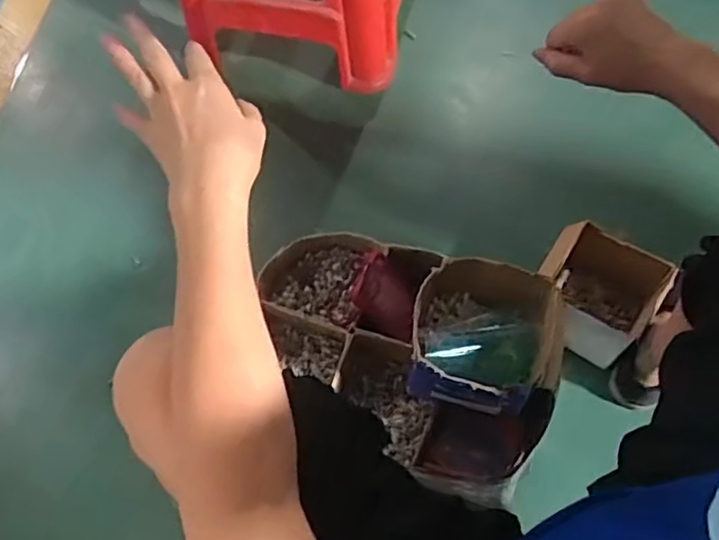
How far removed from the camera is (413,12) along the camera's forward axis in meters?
1.122

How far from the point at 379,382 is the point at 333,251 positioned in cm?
19.3

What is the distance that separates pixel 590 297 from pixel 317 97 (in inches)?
23.08

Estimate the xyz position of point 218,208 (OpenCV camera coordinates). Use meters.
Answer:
(-0.092, -0.040, 0.408)

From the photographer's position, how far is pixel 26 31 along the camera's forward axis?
1.208 m

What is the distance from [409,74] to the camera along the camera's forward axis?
3.608 ft

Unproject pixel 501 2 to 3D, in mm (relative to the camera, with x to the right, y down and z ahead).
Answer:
(233, -437, 1024)

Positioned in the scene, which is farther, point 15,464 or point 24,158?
point 24,158

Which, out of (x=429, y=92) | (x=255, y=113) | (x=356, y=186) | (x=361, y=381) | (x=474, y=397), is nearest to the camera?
(x=255, y=113)

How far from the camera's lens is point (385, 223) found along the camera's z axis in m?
1.058

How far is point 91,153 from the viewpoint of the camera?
1.173 m

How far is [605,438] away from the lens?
85.6cm

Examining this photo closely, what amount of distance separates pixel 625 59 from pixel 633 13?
36mm

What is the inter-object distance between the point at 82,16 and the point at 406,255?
82.2 cm

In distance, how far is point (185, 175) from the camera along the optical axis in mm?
404

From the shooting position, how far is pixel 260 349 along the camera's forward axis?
1.278 feet

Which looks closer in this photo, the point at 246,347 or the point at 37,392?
the point at 246,347

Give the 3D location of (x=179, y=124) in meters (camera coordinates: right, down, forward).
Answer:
(-0.122, -0.099, 0.426)

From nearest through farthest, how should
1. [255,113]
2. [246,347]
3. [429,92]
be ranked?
[246,347] < [255,113] < [429,92]

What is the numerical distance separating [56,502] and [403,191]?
68.4 centimetres

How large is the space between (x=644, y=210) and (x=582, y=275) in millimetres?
203

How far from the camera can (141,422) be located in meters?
0.394
